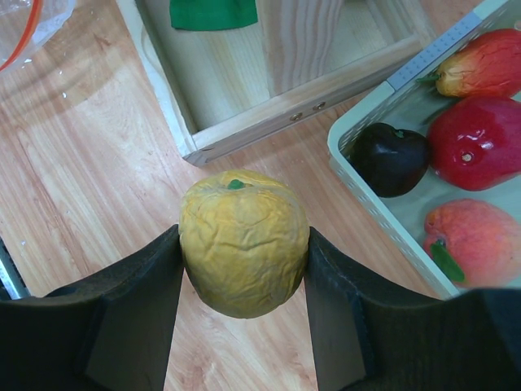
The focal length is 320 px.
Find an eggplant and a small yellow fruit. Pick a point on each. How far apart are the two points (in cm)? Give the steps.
Eggplant: at (389, 156), depth ≈ 24.7 cm
Small yellow fruit: at (245, 226), depth ≈ 11.2 cm
Gap across the image ≈ 11.5 cm
Depth gap = 24.7 - 11.2 = 13.5 cm
Total distance = sqrt(gap across the image^2 + depth gap^2) = sqrt(11.5^2 + 13.5^2) = 17.7 cm
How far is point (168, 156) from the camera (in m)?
0.326
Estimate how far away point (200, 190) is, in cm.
12.8
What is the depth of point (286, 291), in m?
0.122
